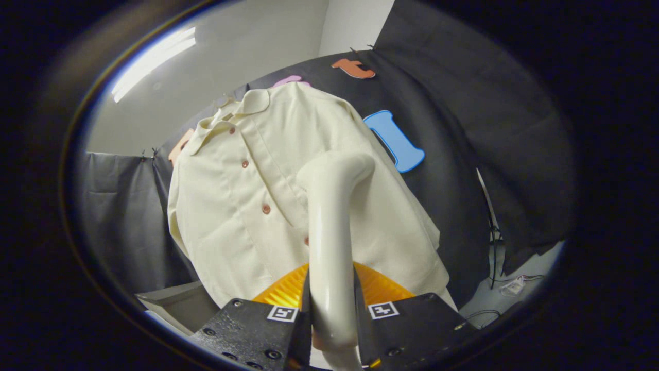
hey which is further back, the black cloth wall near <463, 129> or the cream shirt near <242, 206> black cloth wall
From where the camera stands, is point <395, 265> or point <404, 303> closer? point <404, 303>
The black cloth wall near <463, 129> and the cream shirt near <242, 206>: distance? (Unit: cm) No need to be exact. 90
